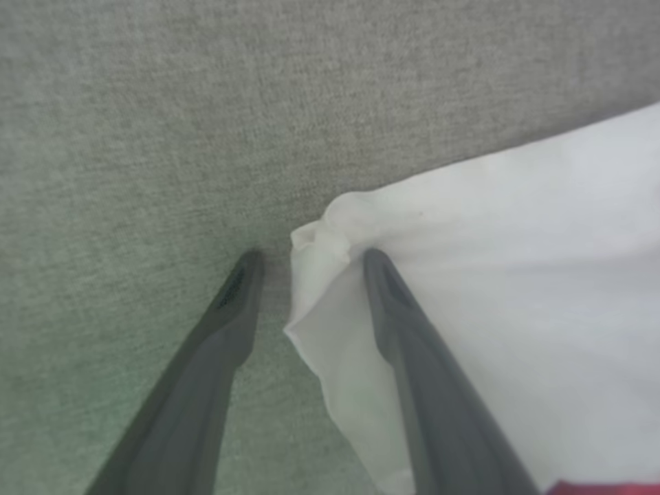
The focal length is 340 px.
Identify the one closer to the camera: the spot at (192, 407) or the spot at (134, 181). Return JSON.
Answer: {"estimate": "spot at (192, 407)"}
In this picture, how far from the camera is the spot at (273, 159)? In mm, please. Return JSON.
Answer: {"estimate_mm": 95}
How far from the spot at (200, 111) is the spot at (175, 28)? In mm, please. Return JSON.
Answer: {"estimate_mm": 21}
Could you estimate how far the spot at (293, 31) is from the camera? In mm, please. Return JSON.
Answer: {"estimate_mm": 89}
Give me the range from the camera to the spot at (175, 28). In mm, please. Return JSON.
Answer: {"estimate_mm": 83}
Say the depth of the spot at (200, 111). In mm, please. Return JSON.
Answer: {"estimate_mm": 89}
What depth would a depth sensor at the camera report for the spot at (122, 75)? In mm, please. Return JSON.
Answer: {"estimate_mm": 83}
